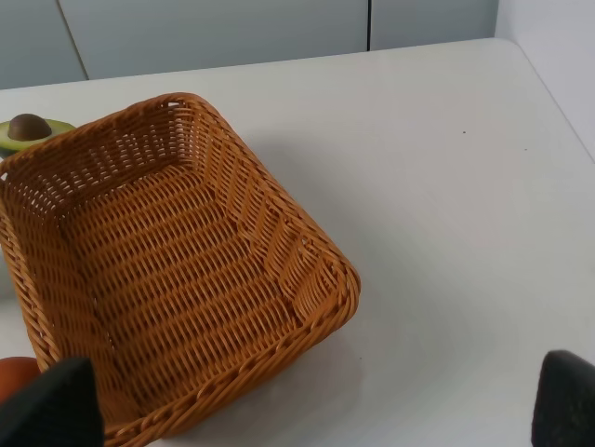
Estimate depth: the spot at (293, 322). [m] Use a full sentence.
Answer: Seen from the camera, the spot at (293, 322) lies at a depth of 0.418 metres.
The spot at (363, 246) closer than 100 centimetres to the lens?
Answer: Yes
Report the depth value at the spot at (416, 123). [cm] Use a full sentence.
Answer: Measured from the camera, the spot at (416, 123) is 59.3 centimetres away.
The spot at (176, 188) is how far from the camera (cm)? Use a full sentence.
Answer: The distance from the camera to the spot at (176, 188) is 52.4 centimetres.
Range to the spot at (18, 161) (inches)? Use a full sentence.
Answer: Along the camera's viewing axis, the spot at (18, 161) is 19.0 inches out.
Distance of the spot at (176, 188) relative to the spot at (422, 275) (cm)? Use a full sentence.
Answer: Taking depth into account, the spot at (422, 275) and the spot at (176, 188) are 23.7 centimetres apart.
